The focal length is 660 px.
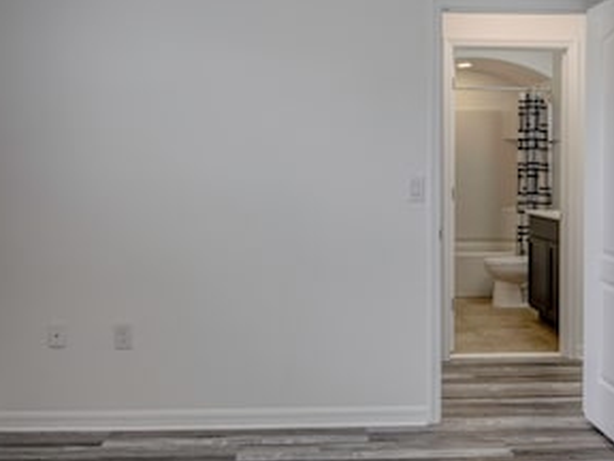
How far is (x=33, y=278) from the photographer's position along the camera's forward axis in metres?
3.24

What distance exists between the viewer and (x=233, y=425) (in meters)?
3.30

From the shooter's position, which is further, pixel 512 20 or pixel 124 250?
pixel 512 20

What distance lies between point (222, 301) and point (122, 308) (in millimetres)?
481

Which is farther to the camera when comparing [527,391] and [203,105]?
[527,391]

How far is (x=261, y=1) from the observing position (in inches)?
123

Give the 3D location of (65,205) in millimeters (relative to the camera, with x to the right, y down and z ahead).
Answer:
(-1156, -126, 3202)

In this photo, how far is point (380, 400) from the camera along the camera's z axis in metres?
3.31

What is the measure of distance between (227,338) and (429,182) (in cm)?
125

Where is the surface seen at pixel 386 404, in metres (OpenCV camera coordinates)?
(0.40, 0.84, 3.31)

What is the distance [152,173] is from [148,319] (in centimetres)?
70

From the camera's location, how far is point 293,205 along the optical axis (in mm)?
3221

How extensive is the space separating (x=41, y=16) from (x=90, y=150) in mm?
680

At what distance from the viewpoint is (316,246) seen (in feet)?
10.6

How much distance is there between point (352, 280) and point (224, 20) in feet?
4.63

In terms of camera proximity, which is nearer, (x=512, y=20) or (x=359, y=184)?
(x=359, y=184)

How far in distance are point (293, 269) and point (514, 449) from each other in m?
1.30

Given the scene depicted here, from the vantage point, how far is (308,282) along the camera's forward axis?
10.7 feet

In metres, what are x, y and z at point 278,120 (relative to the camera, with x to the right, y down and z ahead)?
(-0.14, -0.54, 3.18)

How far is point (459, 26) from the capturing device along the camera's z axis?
4.16 metres

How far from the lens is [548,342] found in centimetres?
479
